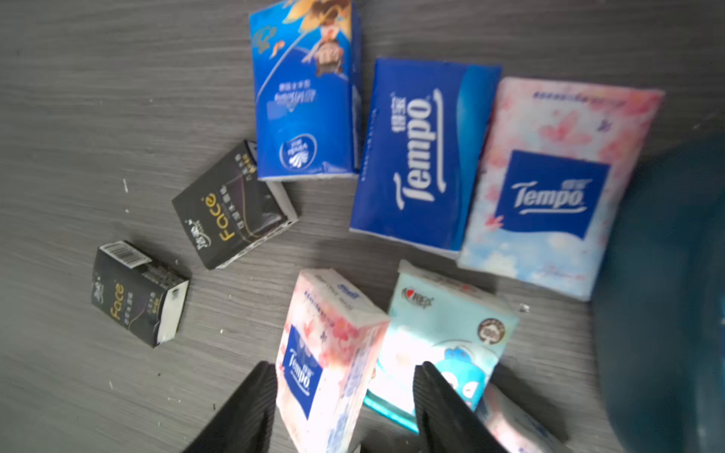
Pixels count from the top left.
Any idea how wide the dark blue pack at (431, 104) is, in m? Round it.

I'd put it at 0.05m.

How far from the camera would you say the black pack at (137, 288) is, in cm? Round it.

I'd say 17cm.

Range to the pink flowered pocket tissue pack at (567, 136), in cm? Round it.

I'd say 9cm.

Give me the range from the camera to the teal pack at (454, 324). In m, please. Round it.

About 0.11m.

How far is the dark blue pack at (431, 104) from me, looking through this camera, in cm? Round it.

Looks like 10cm.

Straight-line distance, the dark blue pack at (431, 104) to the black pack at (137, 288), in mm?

That's roughly 205mm.

